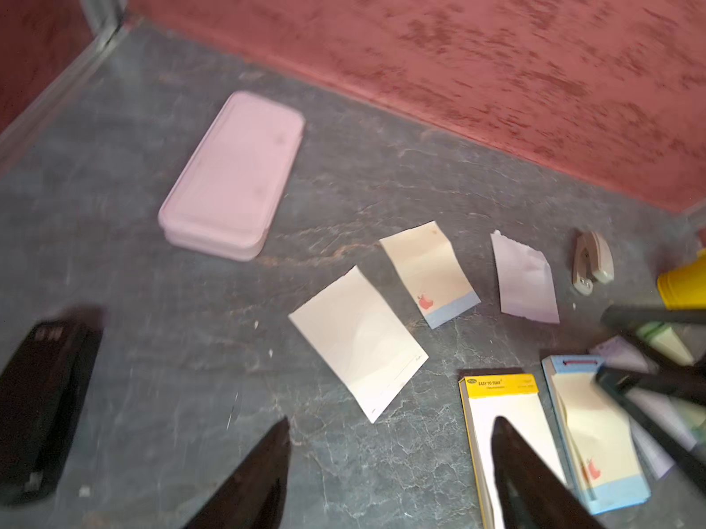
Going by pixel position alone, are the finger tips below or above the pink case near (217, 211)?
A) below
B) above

A)

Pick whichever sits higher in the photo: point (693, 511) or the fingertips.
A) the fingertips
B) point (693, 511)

A)

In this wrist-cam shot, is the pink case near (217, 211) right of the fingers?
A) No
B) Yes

A)

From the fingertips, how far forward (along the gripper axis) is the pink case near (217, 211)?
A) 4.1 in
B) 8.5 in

B)

